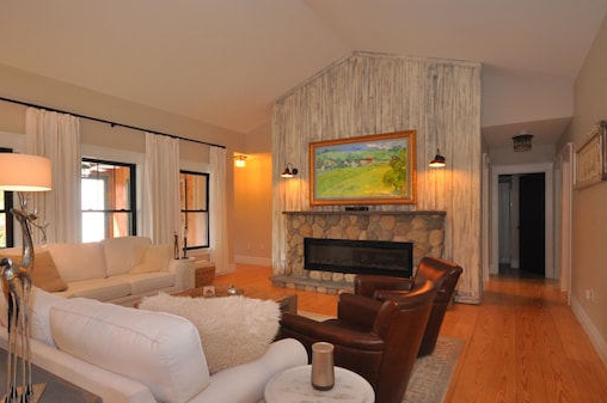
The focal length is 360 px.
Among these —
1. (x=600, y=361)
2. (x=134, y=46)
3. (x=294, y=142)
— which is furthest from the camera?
(x=294, y=142)

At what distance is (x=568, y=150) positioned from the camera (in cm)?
504

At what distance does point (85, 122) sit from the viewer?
483cm

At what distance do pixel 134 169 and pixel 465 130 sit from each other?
192 inches

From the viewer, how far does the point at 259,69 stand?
548 centimetres

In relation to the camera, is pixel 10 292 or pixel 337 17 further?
pixel 337 17

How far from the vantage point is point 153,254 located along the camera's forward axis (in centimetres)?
450

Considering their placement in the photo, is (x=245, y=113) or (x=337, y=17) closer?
(x=337, y=17)

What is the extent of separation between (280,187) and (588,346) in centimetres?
454

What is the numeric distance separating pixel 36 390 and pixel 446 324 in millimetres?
3800

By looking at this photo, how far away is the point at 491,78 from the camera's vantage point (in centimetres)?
511

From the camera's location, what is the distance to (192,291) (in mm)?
3419

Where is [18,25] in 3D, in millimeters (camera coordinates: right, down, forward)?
(-2814, -1729, 3570)

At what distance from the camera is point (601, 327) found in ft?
10.3

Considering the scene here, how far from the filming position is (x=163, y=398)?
1.15 meters

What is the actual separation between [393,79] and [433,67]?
0.54 metres

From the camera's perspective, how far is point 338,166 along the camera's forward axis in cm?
573

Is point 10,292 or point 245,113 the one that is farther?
point 245,113

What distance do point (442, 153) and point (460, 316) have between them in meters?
2.14

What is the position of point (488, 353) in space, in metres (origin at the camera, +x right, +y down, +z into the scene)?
(1.60, 1.32, 3.13)

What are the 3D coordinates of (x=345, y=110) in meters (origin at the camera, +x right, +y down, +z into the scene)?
(0.66, -1.41, 5.75)

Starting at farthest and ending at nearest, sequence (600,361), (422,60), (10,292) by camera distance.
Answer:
(422,60)
(600,361)
(10,292)

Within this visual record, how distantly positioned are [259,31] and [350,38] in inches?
52.9
